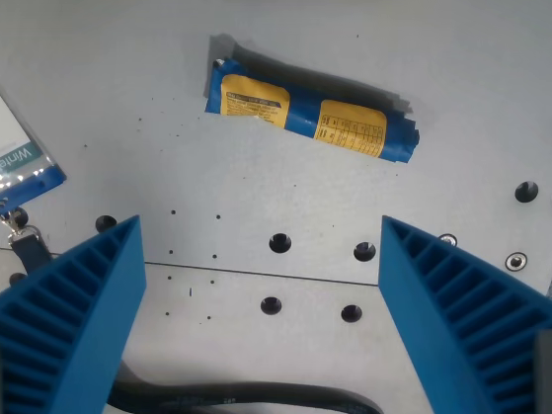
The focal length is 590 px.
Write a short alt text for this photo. A blue packet with yellow labels lies on a grey surface in front of two blue gripper fingers.
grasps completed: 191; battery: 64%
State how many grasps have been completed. 191 grasps have been completed.
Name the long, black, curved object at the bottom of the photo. A black cable or hose
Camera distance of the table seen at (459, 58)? 44 centimeters
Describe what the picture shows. Two blue ribbed gripper fingers reach over a pale grey surface dotted with holes, with a blue and yellow wrapped packet at the top, a badge at the left and a black cable at the bottom.
